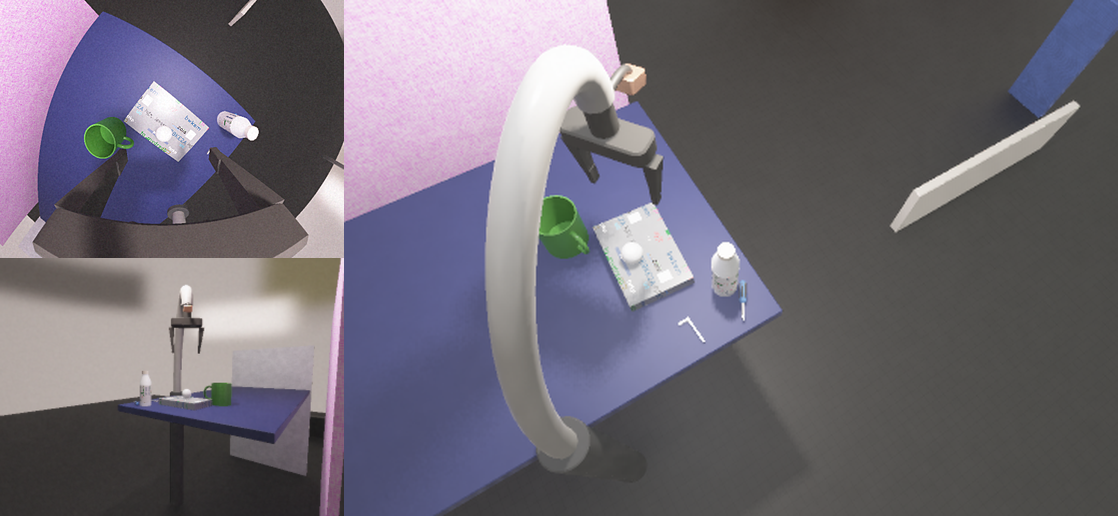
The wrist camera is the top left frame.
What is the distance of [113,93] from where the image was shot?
1.185 feet

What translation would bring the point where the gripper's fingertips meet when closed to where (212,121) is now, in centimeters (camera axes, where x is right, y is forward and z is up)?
(12.6, 23.4, 5.6)

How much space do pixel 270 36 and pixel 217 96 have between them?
1.423m

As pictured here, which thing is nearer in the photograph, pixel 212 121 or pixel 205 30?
pixel 212 121

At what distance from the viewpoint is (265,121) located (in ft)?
3.897

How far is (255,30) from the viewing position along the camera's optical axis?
36.65 inches

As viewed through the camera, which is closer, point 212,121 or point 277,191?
point 212,121

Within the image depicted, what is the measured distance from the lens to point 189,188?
1.506 feet

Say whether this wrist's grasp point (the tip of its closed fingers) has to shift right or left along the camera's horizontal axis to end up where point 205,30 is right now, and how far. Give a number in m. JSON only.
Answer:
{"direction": "right", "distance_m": 0.296}

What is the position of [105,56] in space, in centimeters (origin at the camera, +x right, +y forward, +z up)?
(-19.8, 33.0, 21.6)

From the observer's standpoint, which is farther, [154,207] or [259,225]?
[154,207]

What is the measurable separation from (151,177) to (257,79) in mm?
1282

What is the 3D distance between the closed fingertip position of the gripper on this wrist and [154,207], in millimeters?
428

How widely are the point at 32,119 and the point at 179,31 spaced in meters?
1.190

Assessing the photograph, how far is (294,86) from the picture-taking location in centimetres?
109.9

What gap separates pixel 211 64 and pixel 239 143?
81.3 cm

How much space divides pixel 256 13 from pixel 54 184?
2.169 metres

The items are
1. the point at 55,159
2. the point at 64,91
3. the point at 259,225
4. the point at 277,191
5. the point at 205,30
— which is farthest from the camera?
the point at 277,191

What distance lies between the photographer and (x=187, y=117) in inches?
14.27

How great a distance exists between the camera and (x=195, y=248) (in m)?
0.034

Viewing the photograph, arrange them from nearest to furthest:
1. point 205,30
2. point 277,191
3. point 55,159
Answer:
point 55,159 < point 205,30 < point 277,191

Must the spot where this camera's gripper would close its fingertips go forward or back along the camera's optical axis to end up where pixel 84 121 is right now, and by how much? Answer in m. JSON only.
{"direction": "forward", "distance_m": 0.211}

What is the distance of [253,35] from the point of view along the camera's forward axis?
95.1cm

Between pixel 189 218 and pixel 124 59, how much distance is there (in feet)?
5.961

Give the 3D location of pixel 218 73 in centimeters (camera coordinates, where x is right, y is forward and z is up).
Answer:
(39.6, 104.8, 48.3)

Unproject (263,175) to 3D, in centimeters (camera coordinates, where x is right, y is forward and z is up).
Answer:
(117.4, 137.9, -59.8)

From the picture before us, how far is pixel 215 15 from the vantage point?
0.894m
